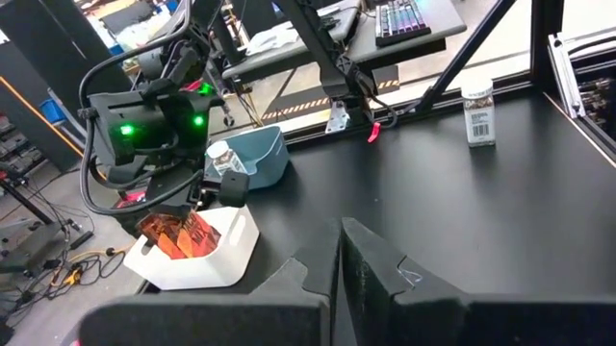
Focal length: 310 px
Operator: Is the measured width of the white-capped jar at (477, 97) above 80 mm? Answer yes or no.
Robot: no
Operator: When the blue bin at (251, 142) is the comparison point, does the barcode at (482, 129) sit farther from the camera or closer to it?
Robot: closer
Operator: Which direction, right or left, would a robot push the blue bin at (251, 142) to get it to the white-capped jar?
Robot: right
Operator: In the wrist camera image, does the barcode need to be moved right or left to be at the blue bin at (251, 142)?
Robot: left
